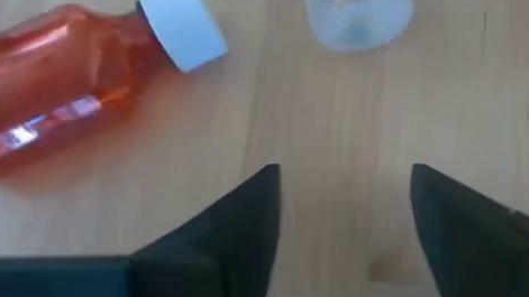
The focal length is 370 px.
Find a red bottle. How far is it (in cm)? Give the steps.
Position in the image: (54, 77)
Edges: (44, 14), (96, 127)
Span in pixels = √((96 − 44)² + (127 − 14)²) = 124 px
Actual span ≈ 3.9 cm
Depth = focal length × actual span ÷ span in pixels = 370 × 3.9 ÷ 124 = 11.6 cm
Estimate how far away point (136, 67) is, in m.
0.118
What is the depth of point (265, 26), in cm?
13.8
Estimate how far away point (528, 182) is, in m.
0.119
